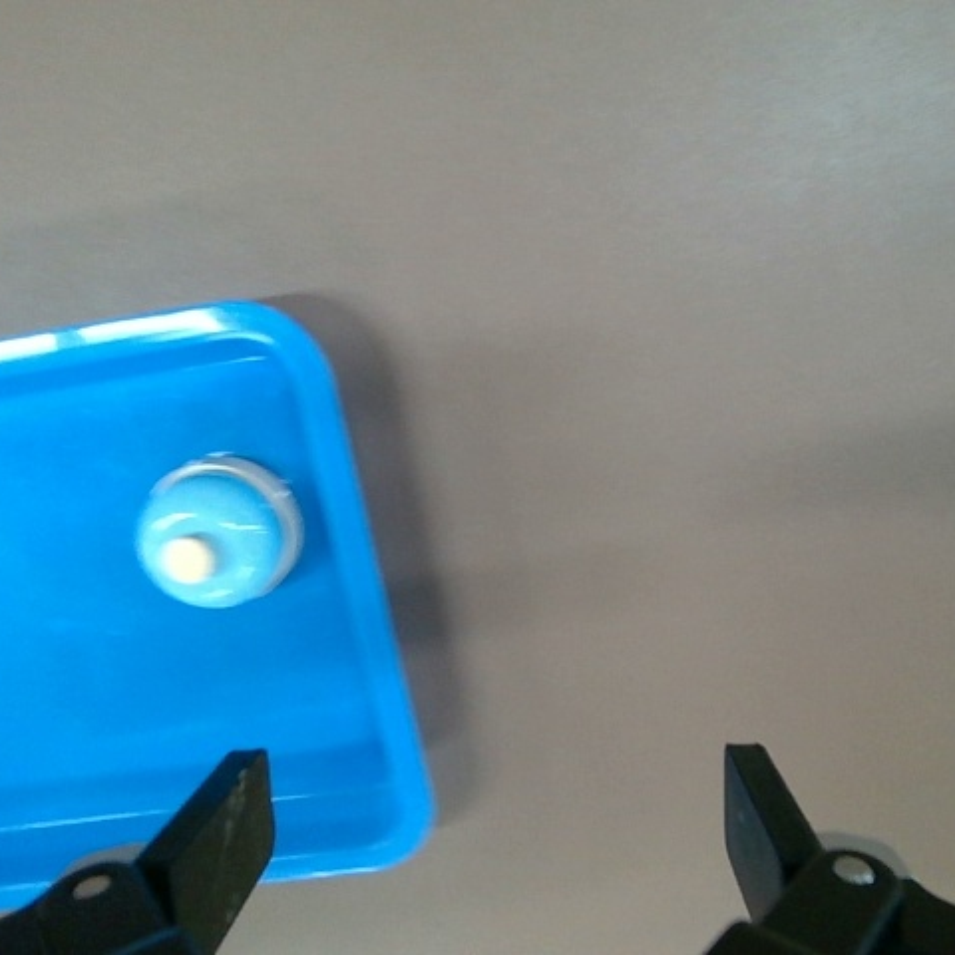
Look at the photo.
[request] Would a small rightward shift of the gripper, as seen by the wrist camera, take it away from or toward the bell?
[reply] Away from.
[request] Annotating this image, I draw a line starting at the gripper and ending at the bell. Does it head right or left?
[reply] Left.
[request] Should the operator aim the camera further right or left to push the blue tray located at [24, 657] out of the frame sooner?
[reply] Right.
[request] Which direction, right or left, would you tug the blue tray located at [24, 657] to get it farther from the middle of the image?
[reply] Left.
